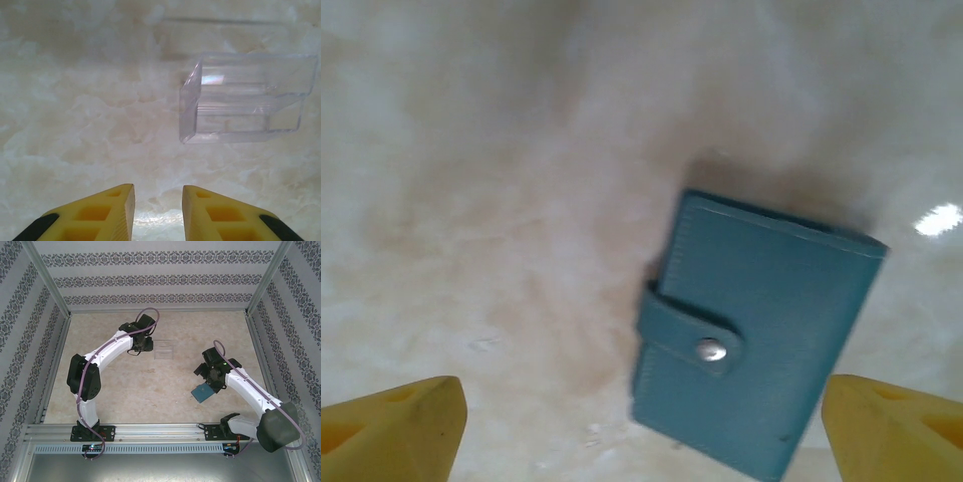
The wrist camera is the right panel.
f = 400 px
**Robot, is the card holder located at [753, 362] under 4.8 centimetres from your finger tips? Answer in JSON.**
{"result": false}

